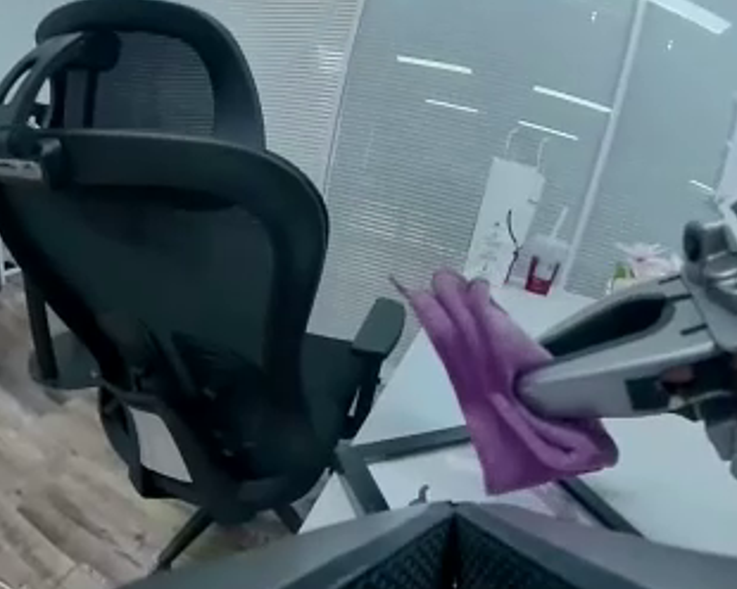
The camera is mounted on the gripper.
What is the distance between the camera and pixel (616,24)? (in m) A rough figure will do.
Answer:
roughly 1.04 m
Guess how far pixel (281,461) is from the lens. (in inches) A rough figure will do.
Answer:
roughly 23 in
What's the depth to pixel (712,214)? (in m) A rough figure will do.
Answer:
roughly 1.07 m
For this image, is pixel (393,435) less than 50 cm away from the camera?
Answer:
yes
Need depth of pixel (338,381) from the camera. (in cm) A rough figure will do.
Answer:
roughly 84 cm
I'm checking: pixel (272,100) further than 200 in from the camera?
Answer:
no
